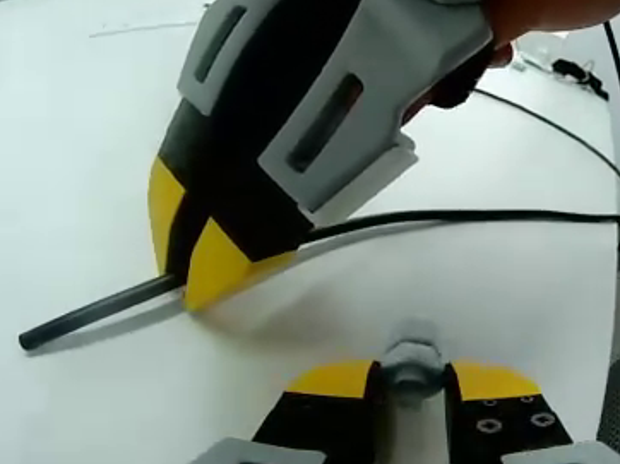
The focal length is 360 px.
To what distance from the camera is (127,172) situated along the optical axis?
0.623 ft

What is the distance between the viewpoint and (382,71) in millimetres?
74

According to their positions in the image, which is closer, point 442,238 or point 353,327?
point 353,327

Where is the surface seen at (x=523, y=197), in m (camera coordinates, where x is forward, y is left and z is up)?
(0.255, -0.170, 0.026)

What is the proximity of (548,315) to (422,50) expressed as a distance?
165mm

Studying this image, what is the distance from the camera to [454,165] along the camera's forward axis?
27.2cm

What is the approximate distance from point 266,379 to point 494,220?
183mm

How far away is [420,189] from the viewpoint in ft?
0.767

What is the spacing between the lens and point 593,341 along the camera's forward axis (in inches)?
5.87

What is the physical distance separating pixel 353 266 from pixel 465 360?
0.068 m

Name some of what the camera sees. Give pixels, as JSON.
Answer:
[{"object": "cable gland", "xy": [408, 362]}]

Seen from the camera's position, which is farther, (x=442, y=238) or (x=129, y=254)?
(x=442, y=238)

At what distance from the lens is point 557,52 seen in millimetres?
1676

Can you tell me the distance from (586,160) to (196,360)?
49.9 centimetres

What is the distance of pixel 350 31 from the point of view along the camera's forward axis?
7.6 centimetres

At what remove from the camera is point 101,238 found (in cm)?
15.3

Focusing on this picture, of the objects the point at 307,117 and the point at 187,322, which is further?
the point at 187,322

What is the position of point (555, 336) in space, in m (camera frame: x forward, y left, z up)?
(0.151, -0.122, -0.058)
